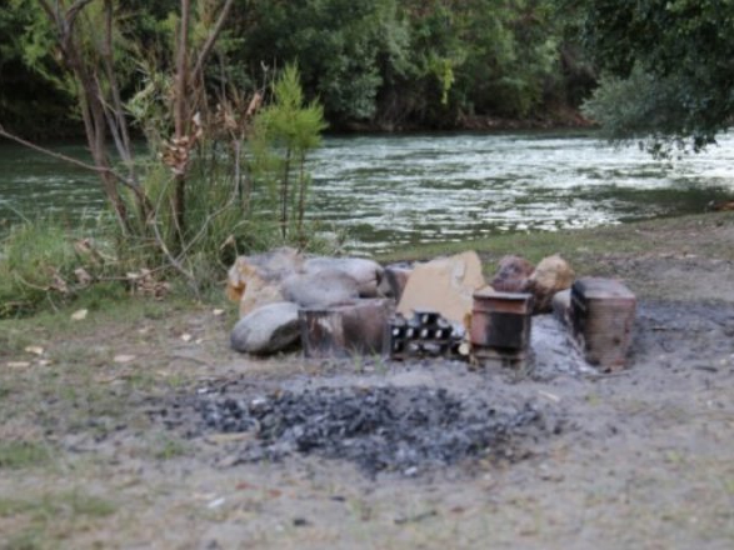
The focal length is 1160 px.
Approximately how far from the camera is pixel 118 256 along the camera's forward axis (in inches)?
325

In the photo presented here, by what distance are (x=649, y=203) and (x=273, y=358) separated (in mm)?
13584

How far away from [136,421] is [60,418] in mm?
337

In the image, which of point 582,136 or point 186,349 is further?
point 582,136

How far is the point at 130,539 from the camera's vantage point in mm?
3509

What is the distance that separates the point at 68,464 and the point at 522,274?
3.31 meters

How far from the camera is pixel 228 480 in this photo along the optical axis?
4.04m

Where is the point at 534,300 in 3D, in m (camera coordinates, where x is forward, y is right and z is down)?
(6.78, 0.98, 0.15)

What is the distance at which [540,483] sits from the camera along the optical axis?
3.99m

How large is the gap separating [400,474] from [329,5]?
32.9 meters

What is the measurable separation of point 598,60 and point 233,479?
1247cm

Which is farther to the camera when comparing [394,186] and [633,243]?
[394,186]

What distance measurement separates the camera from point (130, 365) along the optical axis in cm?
587

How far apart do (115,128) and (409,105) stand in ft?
107

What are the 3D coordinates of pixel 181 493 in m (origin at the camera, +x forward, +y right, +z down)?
(3.92, -0.63, 0.74)

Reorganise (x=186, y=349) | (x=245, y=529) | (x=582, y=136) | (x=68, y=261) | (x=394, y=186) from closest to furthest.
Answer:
(x=245, y=529) → (x=186, y=349) → (x=68, y=261) → (x=394, y=186) → (x=582, y=136)

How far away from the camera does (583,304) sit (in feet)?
19.1

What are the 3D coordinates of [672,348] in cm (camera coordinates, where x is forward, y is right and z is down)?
(603, 159, 38)

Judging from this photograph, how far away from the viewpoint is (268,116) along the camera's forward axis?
846 centimetres

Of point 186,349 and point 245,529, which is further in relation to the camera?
point 186,349

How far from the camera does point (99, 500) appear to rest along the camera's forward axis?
3.81 m

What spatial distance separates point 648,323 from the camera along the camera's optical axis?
653 centimetres

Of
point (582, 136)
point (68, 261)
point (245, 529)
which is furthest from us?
point (582, 136)
